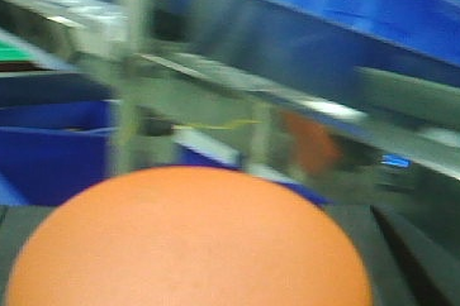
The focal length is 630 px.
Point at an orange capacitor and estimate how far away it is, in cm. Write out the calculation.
Position in the image: (179, 286)
Opposite edges: (9, 287), (368, 287)
Size in the image = 368 - 9 = 359 px
Real size ≈ 4.6 cm
Depth = focal length · real size / size in the image = 630 · 4.6 / 359 = 8.1 cm
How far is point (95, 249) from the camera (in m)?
0.08
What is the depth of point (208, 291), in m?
0.08
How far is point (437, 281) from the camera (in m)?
0.09
